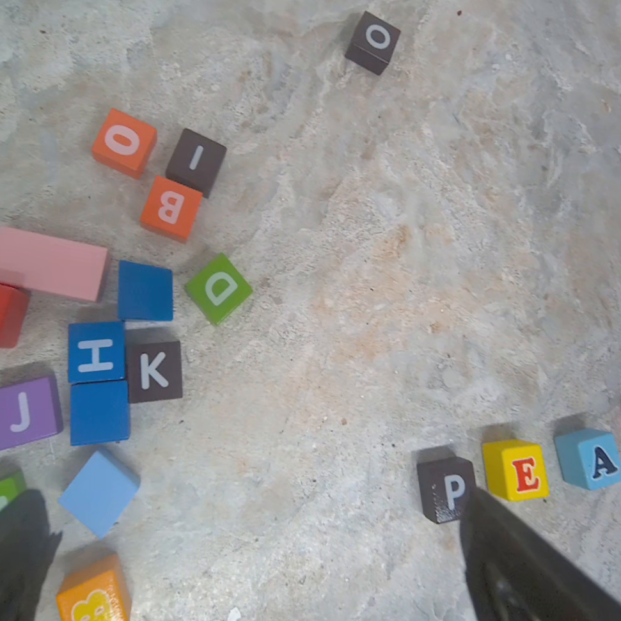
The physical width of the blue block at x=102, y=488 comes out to 2.9 centimetres.
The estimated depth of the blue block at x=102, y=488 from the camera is 22.0 centimetres.
